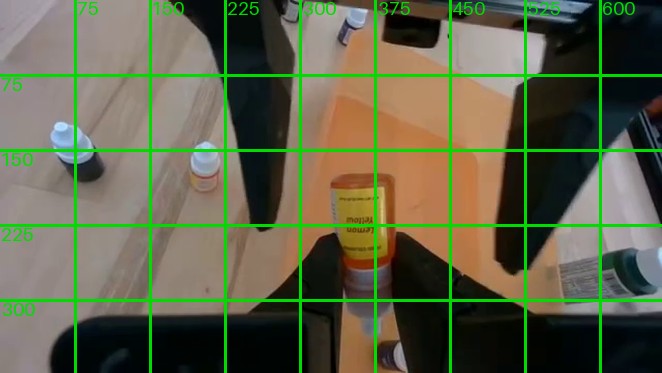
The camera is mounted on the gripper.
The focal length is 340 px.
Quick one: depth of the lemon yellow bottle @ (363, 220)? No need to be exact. Its depth is about 9 centimeters.
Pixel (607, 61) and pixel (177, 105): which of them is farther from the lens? Pixel (177, 105), by depth.
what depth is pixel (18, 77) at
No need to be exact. Around 22 centimeters.
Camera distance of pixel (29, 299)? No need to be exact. The camera is 18 centimeters from pixel (29, 299).
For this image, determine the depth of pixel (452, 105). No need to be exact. The depth is 31 centimeters.
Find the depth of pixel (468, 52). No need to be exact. It's 43 centimeters away.
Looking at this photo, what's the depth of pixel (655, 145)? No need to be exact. Close to 47 centimeters.
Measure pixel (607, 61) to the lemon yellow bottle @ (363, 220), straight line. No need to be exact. About 7 centimeters.
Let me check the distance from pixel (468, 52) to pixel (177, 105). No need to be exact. It comes to 36 centimeters.
